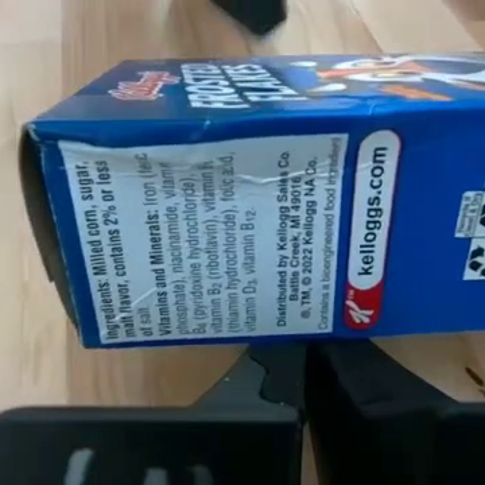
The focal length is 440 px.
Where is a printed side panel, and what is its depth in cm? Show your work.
Pixel: (266, 291)
Edges: (81, 242), (337, 235)
Span in the image = √((337 − 81)² + (242 − 235)²) = 256 px
Actual span ≈ 3.9 cm
Depth = focal length × actual span / span in the image = 440 × 3.9 / 256 = 6.7 cm
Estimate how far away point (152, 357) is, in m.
0.114
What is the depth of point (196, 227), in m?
0.066
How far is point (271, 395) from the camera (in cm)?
6.1
